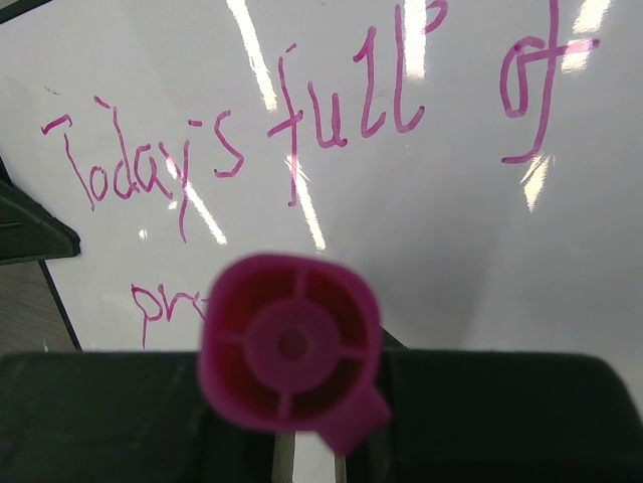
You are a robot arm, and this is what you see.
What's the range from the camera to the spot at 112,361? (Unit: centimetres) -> Around 3.4 cm.
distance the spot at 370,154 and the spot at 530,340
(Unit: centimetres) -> Approximately 9.5 cm.
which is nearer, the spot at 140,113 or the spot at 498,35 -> The spot at 498,35, by the look of it.
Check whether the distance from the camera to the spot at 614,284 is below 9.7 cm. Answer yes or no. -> no
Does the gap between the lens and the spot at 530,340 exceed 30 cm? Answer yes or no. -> no
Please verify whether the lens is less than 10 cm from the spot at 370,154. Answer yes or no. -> no
